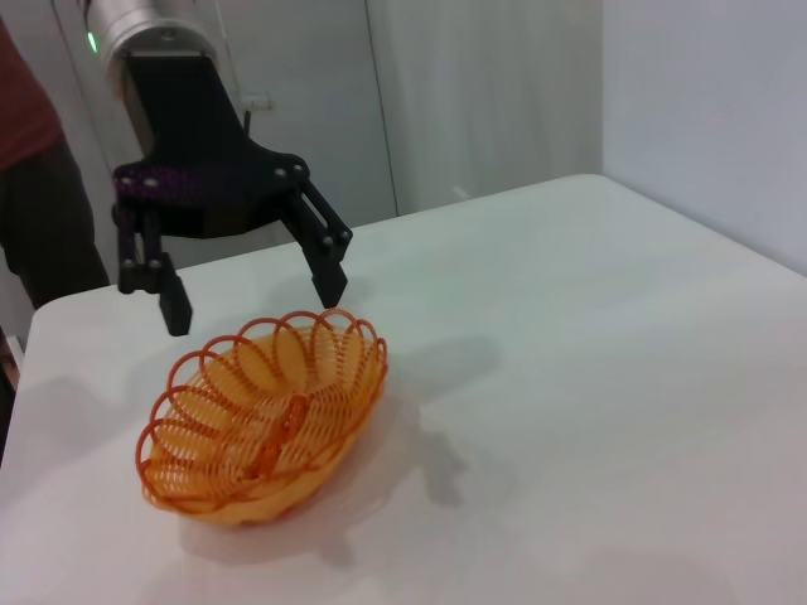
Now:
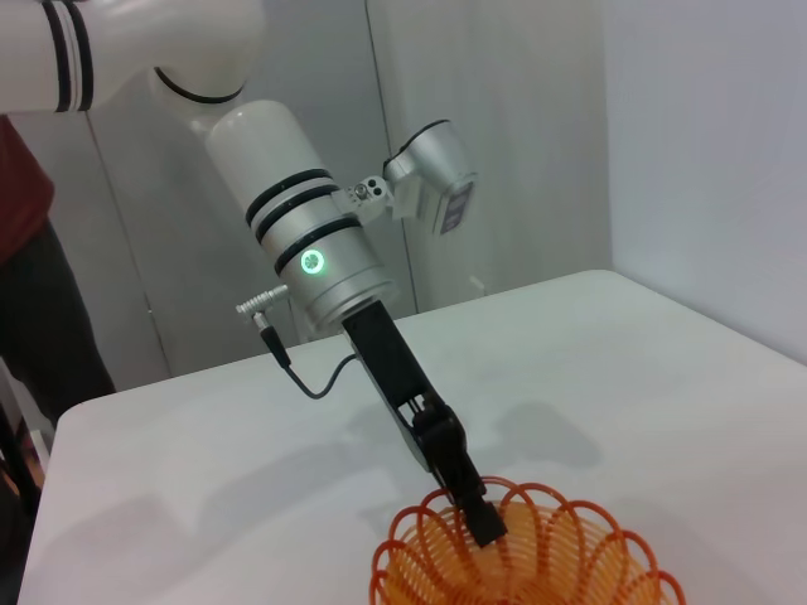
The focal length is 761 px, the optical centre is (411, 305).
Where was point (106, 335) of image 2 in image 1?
hidden
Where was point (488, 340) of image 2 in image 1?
[472, 244]
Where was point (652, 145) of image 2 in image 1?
[649, 41]
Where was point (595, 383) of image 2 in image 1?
[580, 287]
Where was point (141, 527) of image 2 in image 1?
[120, 421]
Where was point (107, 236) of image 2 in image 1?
[78, 137]
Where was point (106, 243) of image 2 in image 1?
[77, 145]
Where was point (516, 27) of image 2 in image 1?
out of view
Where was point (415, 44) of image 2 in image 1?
out of view
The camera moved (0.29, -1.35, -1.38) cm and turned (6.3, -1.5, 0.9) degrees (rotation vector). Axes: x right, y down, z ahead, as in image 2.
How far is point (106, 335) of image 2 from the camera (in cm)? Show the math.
Match in image 1: hidden, so can't triangulate
Depth by eye: about 211.2 cm
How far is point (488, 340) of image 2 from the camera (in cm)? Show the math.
Match in image 1: (472, 244)
Lens distortion: small
Without the rotation = (472, 244) rotated by (-6.3, 1.5, -0.9) degrees = (492, 327)
Parallax in y = 327 - 340 = -13 px
Pixels from centre = 327 - 305 = 22 px
Depth = (focal length * move down - pixels from centre * move ahead) / parallax = (761 * (-1.35) - 22 * (-1.38)) / (-13) = (-1027.35 - (-30.36)) / (-13) = -996.99 / (-13) = 76.7 cm
